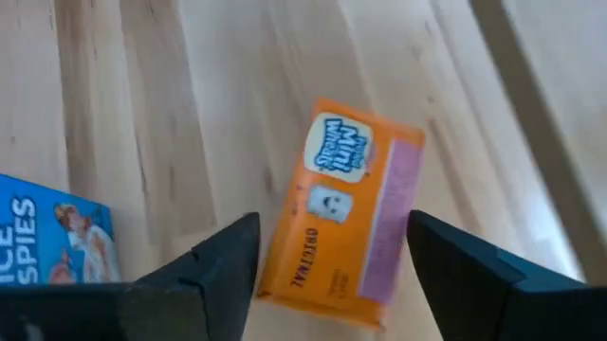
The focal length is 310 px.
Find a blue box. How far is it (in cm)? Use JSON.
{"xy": [58, 250], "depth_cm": 13.6}
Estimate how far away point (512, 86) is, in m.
0.101
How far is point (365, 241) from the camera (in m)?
0.097
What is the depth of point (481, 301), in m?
0.067
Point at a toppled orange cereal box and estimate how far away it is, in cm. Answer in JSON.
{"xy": [332, 260], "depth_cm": 9.4}
